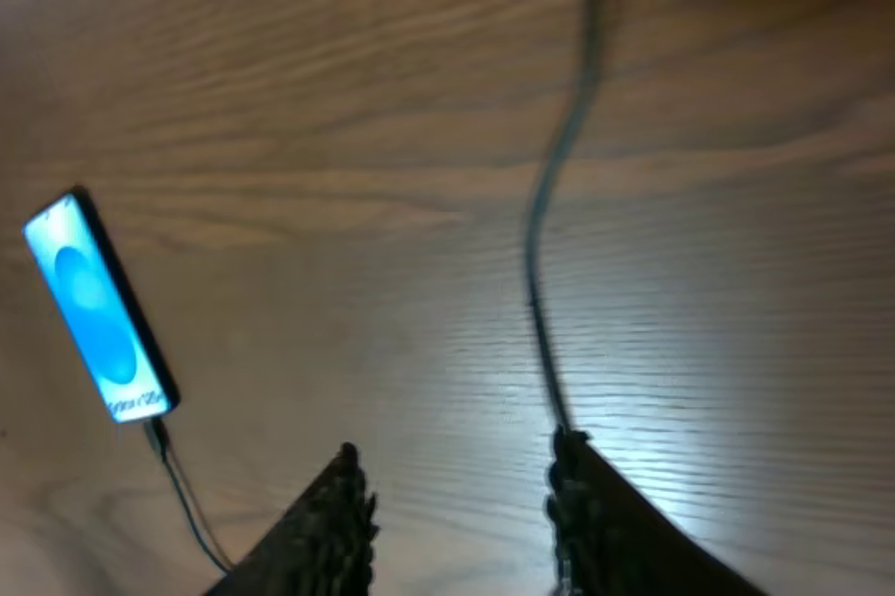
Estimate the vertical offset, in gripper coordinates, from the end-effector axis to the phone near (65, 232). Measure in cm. down by 3.8 centimetres
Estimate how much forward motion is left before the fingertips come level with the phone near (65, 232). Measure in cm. approx. 26.6 centimetres
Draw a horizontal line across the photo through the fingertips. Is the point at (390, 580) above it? no
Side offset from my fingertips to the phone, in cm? left by 25.1 centimetres
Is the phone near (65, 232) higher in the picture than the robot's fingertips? yes
